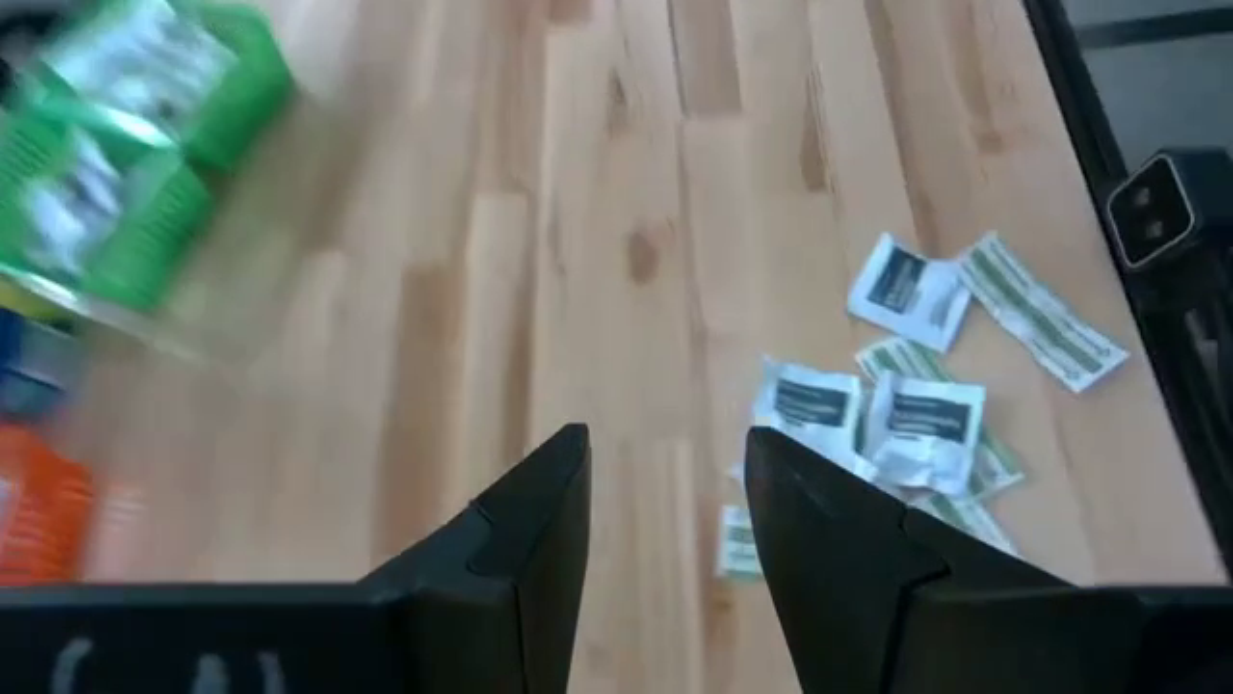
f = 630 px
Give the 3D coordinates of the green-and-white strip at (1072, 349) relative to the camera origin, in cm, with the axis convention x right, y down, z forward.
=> (22.8, -0.1, 31.1)
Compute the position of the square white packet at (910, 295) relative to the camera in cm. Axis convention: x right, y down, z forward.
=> (15.5, -3.0, 33.3)
